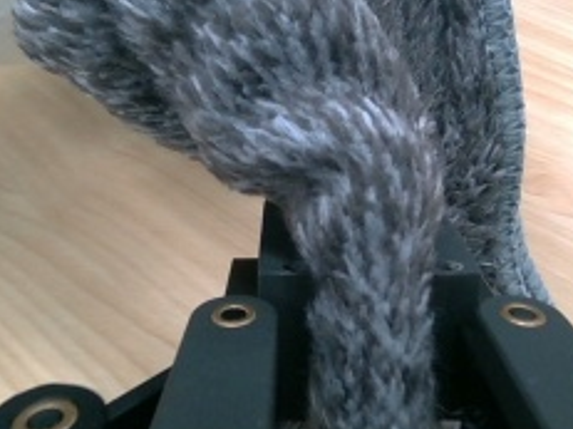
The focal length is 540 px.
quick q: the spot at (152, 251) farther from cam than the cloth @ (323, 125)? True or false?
True
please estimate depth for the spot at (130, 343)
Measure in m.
Approximately 0.216m.
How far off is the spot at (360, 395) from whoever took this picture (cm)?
Estimated at 7.1cm.
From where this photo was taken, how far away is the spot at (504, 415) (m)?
Roughly 0.063m from the viewpoint.
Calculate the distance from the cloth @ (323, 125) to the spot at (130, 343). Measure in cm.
It comes to 17.0cm.
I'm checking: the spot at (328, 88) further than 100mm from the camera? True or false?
False
